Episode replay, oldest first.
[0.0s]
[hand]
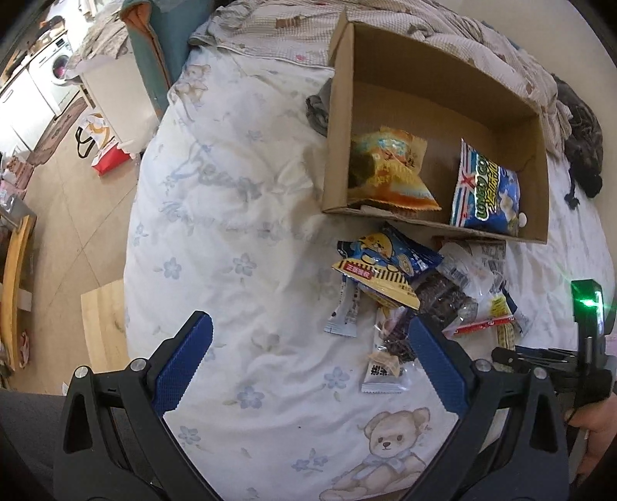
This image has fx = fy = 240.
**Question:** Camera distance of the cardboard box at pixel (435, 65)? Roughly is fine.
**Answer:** 17cm

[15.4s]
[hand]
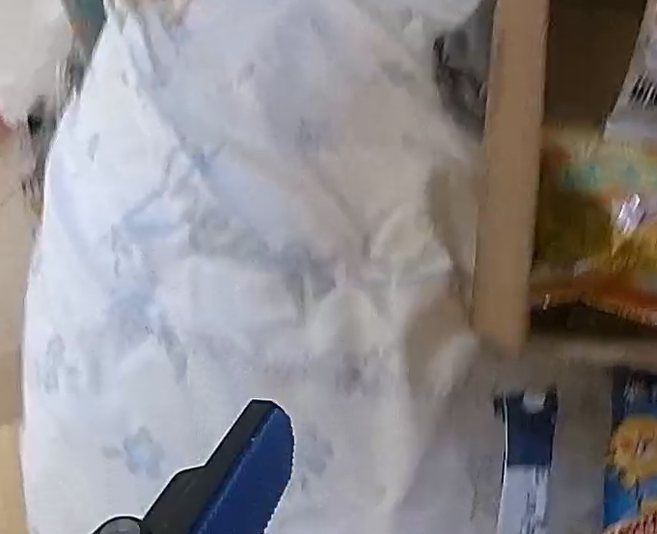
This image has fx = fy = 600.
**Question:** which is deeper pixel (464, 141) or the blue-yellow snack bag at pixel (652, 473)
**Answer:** Pixel (464, 141)

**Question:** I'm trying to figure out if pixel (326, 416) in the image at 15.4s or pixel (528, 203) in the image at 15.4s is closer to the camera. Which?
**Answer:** Pixel (528, 203) in the image at 15.4s

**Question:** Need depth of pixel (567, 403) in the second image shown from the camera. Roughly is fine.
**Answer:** 25cm

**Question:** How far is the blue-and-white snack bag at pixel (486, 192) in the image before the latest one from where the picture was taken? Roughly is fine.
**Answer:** 21cm

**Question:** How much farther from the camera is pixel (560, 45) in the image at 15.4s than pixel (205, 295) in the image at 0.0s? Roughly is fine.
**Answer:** 7cm

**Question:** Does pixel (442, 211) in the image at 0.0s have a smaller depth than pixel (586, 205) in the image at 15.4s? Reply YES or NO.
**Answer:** NO

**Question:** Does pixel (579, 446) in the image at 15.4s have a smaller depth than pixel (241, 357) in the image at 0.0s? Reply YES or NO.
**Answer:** NO

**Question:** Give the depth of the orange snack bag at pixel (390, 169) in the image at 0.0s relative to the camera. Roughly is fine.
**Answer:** 18cm

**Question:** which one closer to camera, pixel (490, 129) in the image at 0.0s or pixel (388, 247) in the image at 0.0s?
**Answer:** Pixel (388, 247) in the image at 0.0s

